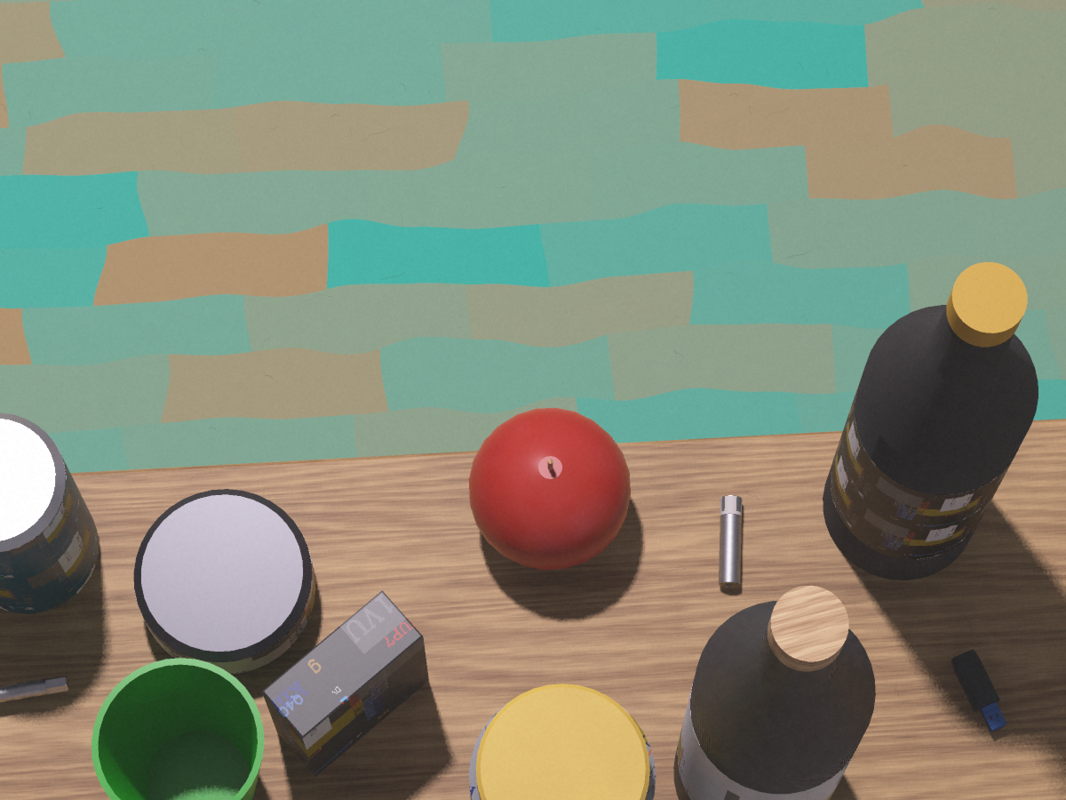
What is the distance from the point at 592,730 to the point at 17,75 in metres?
1.159

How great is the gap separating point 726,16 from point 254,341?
1.457ft

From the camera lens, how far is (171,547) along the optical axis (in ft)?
4.763

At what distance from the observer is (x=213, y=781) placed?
4.752 ft

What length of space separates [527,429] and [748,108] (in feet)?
3.062

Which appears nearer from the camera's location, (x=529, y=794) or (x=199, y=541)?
(x=529, y=794)

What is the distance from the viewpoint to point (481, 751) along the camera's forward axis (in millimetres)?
1323

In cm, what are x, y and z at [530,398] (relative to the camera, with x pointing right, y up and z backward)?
(-0.2, 0.1, -225.4)

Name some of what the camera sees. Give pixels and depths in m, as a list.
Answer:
- can (225,580): 1.447 m
- plug (979,689): 1.458 m

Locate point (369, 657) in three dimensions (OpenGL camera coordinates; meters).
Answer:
(-0.074, -0.116, -1.377)

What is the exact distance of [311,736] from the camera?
137.6cm

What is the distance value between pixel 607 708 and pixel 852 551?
7.81 inches

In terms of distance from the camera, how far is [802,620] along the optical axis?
1169 mm

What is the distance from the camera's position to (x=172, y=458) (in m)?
2.238

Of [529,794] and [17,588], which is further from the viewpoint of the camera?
[17,588]

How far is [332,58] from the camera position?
7.668ft

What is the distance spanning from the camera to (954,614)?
147.9cm

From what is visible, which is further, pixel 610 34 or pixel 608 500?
pixel 610 34
